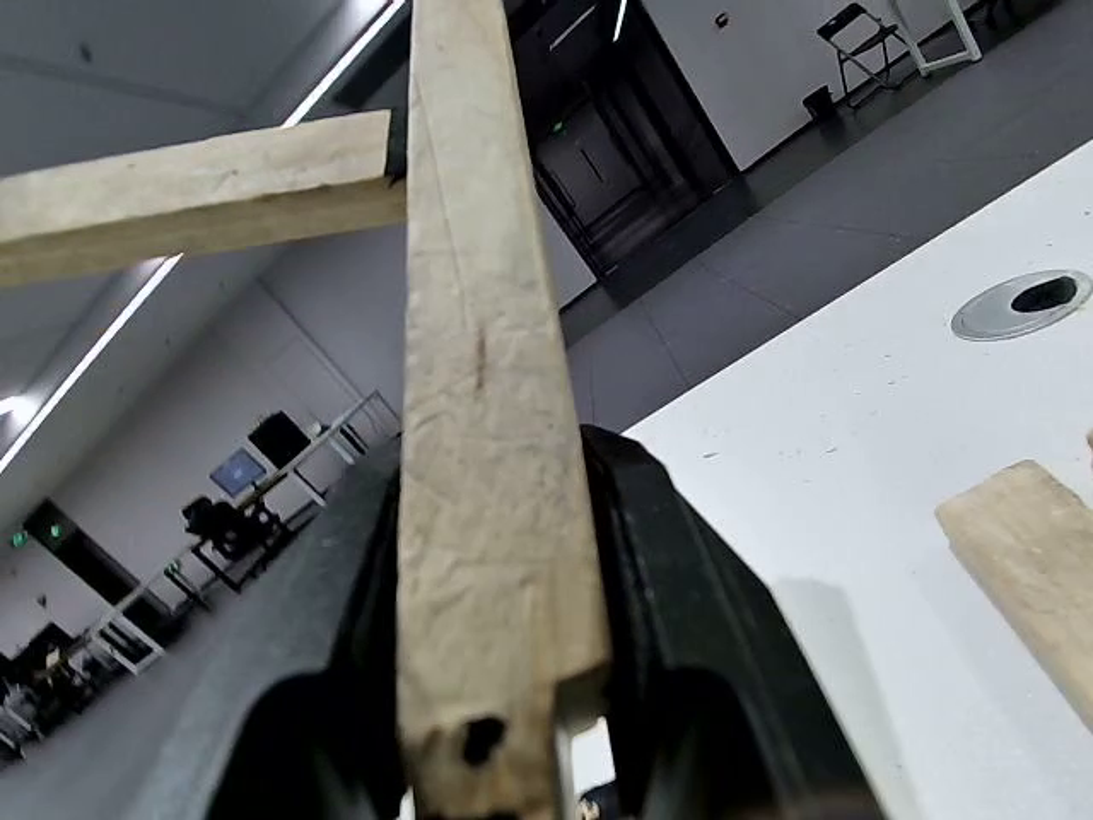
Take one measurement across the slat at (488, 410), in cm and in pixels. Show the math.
Real size ≈ 2.2 cm
Edge pixels: (405, 410), (572, 410)
Size in pixels = 572 - 405 = 167 px
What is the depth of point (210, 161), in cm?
12.7
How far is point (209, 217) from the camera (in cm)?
12.5
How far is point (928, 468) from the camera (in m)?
0.26
